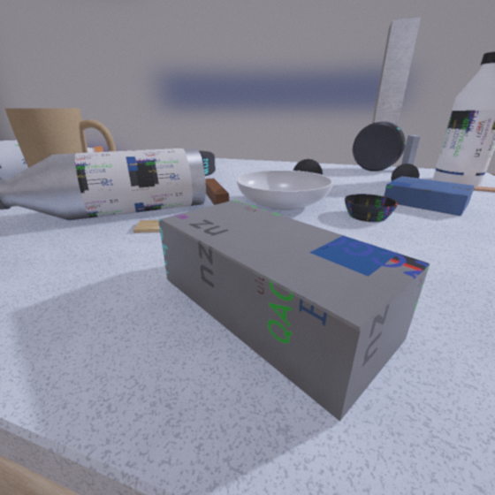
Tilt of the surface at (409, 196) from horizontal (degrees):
90
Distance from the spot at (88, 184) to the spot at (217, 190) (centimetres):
13
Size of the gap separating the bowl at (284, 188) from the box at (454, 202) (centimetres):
7
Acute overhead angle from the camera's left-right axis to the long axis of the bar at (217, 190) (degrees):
72
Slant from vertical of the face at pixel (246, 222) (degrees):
90
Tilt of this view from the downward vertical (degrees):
64
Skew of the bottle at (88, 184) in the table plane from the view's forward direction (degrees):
67
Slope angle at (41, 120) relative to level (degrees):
89
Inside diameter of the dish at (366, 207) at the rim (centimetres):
5
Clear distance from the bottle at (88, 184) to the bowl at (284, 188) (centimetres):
4
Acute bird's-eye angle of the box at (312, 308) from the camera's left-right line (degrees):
48
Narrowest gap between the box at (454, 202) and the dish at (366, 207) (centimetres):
4
